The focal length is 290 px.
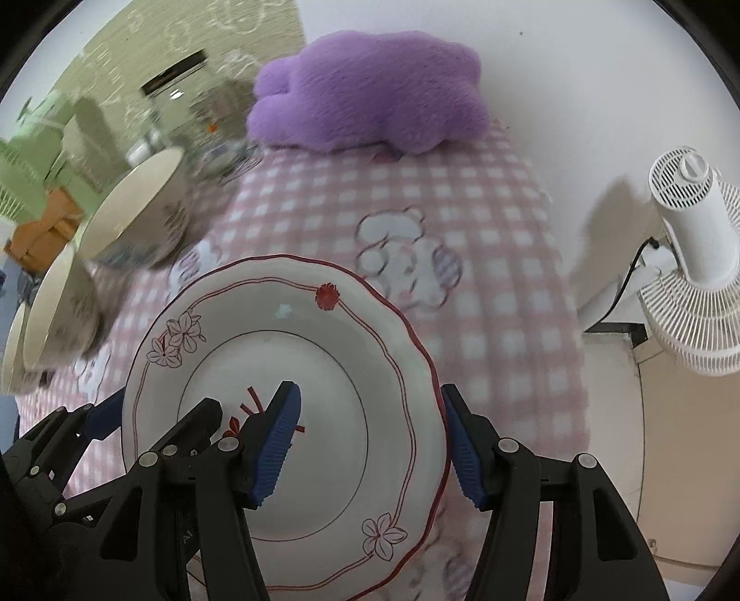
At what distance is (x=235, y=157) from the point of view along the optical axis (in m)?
0.24

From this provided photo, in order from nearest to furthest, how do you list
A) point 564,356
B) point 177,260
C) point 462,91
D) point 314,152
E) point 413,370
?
point 413,370 < point 564,356 < point 462,91 < point 177,260 < point 314,152

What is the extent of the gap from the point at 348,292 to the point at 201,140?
23.1 centimetres

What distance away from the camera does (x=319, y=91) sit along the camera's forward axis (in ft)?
0.59

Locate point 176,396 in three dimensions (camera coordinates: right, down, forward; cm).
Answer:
(-11.9, 4.9, 14.3)

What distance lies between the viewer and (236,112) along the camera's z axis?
0.21 metres

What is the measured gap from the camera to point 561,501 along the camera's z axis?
0.186ft

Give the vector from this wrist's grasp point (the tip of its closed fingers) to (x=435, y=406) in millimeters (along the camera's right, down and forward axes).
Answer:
(24, -3, -28)

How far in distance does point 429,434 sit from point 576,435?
3.69 inches

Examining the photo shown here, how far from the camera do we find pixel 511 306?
15.0 centimetres

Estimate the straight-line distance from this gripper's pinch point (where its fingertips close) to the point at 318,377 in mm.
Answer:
27

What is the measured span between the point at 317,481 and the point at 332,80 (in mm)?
276

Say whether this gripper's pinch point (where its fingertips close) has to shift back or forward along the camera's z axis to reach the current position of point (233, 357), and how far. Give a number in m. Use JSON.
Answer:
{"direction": "forward", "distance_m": 0.023}

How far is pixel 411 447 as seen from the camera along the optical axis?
0.10 m

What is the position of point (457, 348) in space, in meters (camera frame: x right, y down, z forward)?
(0.047, 0.017, 0.145)

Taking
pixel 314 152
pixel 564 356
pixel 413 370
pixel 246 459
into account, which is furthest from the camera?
pixel 314 152

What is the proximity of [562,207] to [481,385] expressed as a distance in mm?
406

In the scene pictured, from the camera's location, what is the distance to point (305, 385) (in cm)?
13.8

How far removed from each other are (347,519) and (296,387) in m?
0.07

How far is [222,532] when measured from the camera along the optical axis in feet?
0.14

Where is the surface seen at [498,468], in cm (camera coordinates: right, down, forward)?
(3.8, 4.4, 6.9)

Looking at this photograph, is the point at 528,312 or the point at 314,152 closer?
the point at 528,312

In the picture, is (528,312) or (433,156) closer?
(528,312)

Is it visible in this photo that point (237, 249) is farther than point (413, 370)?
Yes

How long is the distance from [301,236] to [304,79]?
153 mm

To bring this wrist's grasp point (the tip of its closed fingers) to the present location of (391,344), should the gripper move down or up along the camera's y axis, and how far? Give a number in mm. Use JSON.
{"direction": "up", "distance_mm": 25}

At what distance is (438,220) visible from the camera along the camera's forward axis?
0.596ft
